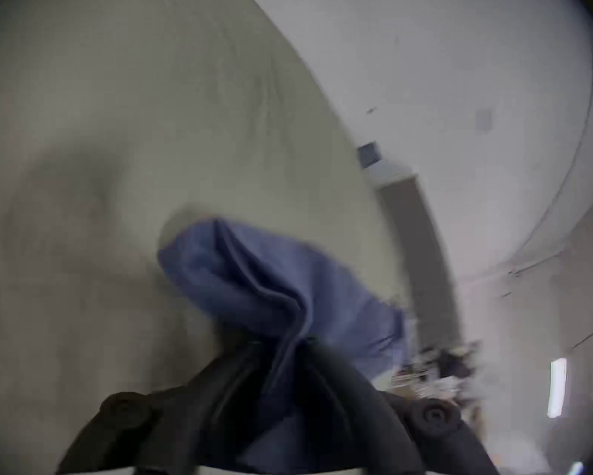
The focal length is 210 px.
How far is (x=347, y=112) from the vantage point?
1.032 meters

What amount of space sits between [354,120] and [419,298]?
1.038 m

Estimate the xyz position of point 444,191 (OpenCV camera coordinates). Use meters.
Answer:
(1.103, -0.338, 1.312)

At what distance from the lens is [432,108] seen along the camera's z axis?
935mm

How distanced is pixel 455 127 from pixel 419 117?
30.3 centimetres

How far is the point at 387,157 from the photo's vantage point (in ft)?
4.353

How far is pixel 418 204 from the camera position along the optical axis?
1.200 metres

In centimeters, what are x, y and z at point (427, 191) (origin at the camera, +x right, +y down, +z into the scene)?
(90.9, -31.2, 127.1)

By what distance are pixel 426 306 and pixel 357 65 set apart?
1246mm

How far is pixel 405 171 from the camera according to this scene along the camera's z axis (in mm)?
1363

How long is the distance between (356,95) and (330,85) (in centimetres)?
15.3

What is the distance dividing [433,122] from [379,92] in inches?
16.84

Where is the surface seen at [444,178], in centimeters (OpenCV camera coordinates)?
(120.0, -46.9, 141.0)

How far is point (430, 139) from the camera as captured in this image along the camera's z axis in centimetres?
114.2

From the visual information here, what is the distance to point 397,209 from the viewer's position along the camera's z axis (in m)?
1.237

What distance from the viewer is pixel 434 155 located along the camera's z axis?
4.158ft

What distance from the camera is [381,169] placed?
56.34 inches
